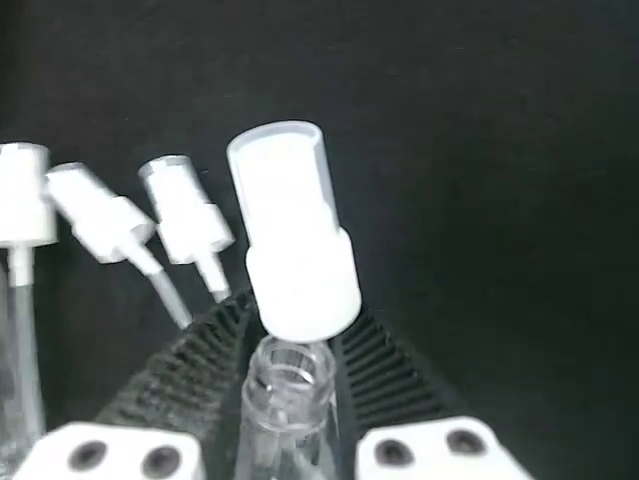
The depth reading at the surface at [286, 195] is 0.107 m.
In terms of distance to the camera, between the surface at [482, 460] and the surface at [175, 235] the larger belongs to the surface at [175, 235].
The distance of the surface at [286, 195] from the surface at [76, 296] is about 0.135 m.
